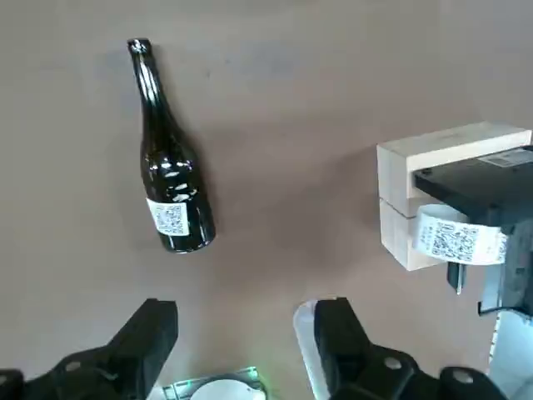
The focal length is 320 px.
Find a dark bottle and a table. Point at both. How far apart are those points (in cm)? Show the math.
Dark bottle: at (169, 158), depth ≈ 43.6 cm
Table: at (291, 126), depth ≈ 51.4 cm
Offset across the image ≈ 18.2 cm
Depth offset = 51.4 − 43.6 = 7.8 cm
Total distance = √(offset across the image² + depth offset²) = √(18.2² + 7.8²) = 19.8 cm
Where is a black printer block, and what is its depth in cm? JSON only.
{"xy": [434, 187], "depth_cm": 42.2}
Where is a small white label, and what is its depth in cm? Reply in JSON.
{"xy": [170, 217], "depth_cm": 45.2}
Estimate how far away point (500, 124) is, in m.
0.56
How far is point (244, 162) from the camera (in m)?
0.52
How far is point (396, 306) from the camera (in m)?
0.68
